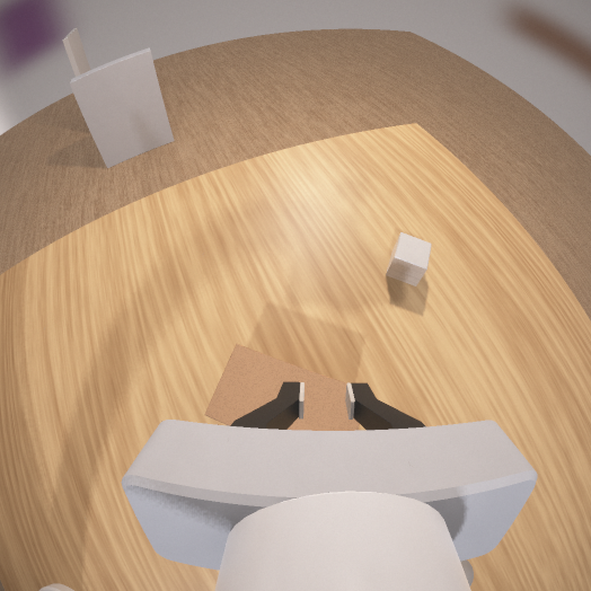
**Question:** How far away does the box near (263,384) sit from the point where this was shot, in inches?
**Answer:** I'd estimate 9.3 in.

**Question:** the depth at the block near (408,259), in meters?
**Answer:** It's roughly 0.350 m from the lens.

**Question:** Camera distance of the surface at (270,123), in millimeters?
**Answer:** Looks like 2050 mm.

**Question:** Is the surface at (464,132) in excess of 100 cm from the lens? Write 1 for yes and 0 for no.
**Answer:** 1

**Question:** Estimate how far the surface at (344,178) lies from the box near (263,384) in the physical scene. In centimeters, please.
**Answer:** That's roughly 36.5 cm.

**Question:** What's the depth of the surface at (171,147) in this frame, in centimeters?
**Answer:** Depth: 192.8 cm.

